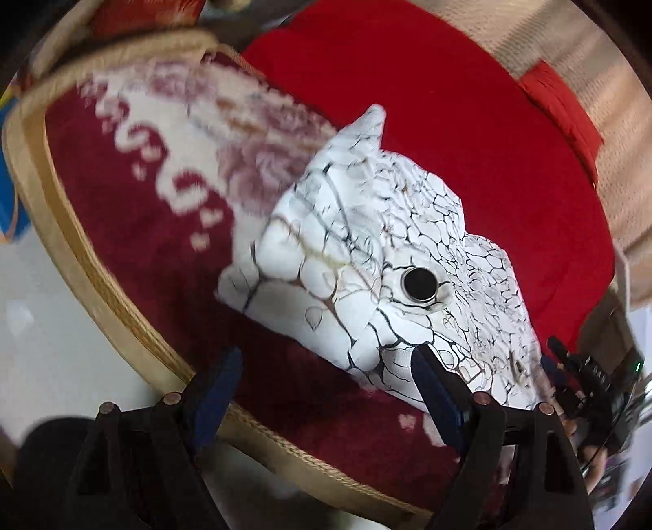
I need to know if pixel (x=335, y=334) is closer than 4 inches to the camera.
Nope.
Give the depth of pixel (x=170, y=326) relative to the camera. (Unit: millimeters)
141 millimeters.
